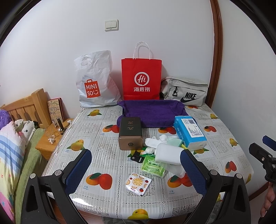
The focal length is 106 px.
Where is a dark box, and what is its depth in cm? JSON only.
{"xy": [130, 133], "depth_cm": 35.4}
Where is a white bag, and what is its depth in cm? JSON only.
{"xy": [96, 81], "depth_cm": 49.1}
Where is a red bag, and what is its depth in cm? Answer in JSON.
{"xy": [142, 79], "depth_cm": 57.9}
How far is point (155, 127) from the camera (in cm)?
46.3
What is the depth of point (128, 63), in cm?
52.6
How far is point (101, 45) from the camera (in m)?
0.542
